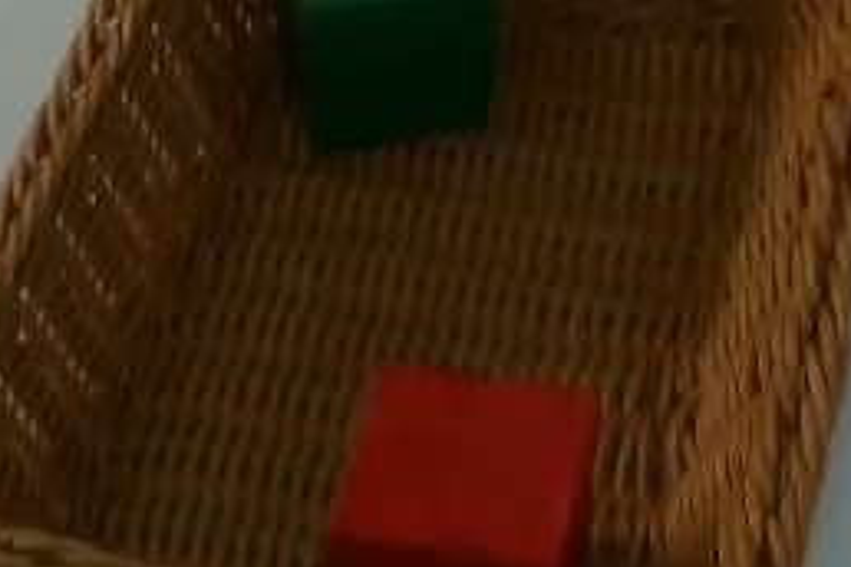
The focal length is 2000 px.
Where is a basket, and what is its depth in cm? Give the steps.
Pixel: (117, 433)
Opposite edges: (22, 150), (850, 316)
Size in the image = sqrt((850 - 22)^2 + (316 - 150)^2) = 844 px
Physical size ≈ 19.6 cm
Depth = focal length * physical size / size in the image = 2000 * 19.6 / 844 = 46.4 cm
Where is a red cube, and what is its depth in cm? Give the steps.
Pixel: (460, 509)
Opposite edges: (344, 475), (586, 523)
Size in the image = sqrt((586 - 344)^2 + (523 - 475)^2) = 247 px
Physical size ≈ 5.1 cm
Depth = focal length * physical size / size in the image = 2000 * 5.1 / 247 = 41.3 cm
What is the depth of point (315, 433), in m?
0.499
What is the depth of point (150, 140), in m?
0.523
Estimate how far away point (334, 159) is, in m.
0.553
